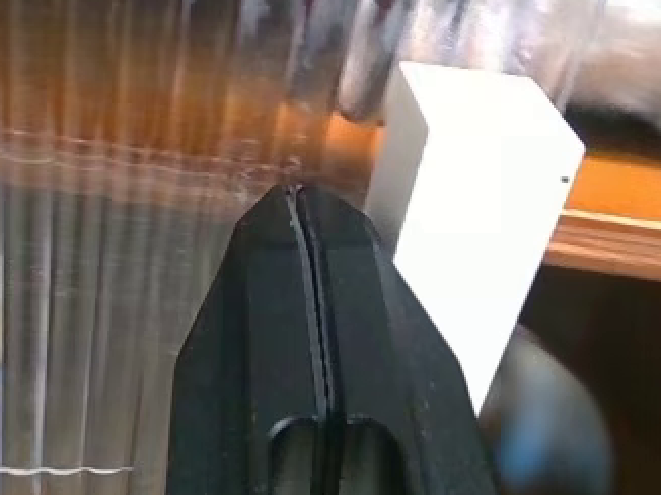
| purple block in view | N |
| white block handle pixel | (475, 199) |
